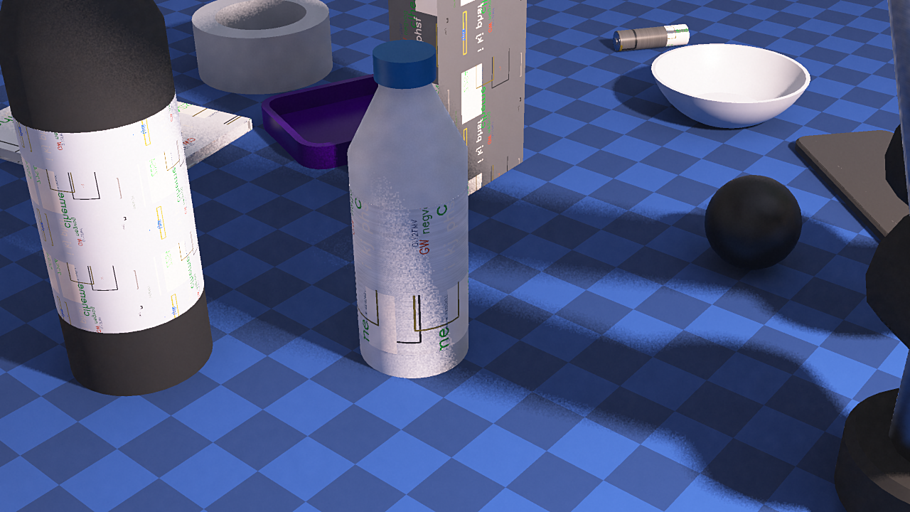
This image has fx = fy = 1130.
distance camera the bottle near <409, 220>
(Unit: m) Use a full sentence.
From the lens, the bottle near <409, 220> is about 0.548 m away.
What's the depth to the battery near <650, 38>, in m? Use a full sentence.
The camera sees the battery near <650, 38> at a depth of 0.989 m.
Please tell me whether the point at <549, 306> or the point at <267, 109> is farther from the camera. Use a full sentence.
From the camera's viewpoint, the farther of the point at <549, 306> and the point at <267, 109> is the point at <267, 109>.
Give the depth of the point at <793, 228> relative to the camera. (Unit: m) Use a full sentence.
The depth of the point at <793, 228> is 0.657 m.
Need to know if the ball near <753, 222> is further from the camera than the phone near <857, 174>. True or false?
false
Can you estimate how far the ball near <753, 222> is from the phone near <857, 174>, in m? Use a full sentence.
Taking depth into account, the phone near <857, 174> and the ball near <753, 222> are 0.165 m apart.
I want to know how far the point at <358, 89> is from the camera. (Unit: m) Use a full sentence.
The point at <358, 89> appears at a camera distance of 0.905 m.
